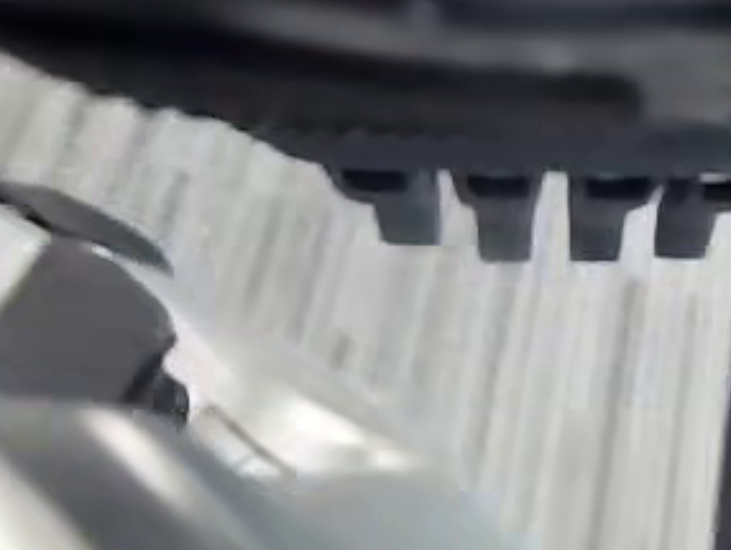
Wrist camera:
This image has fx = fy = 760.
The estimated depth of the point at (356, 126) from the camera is 70 millimeters.
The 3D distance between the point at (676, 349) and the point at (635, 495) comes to 126 millimeters.
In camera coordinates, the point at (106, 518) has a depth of 80 millimeters.
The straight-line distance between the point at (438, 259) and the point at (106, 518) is 500 millimeters.
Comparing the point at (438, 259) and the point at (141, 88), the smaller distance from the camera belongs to the point at (141, 88).
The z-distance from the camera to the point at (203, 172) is 555 millimeters.
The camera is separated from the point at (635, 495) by 609 millimeters.
